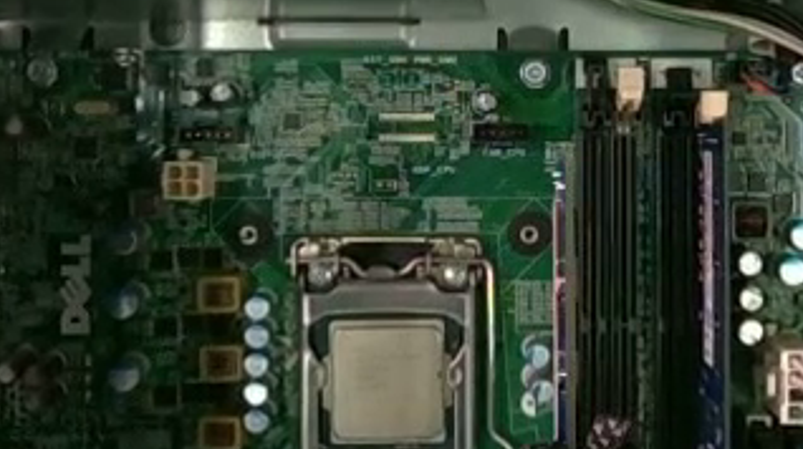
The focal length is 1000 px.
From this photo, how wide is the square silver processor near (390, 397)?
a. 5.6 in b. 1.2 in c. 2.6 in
b. 1.2 in
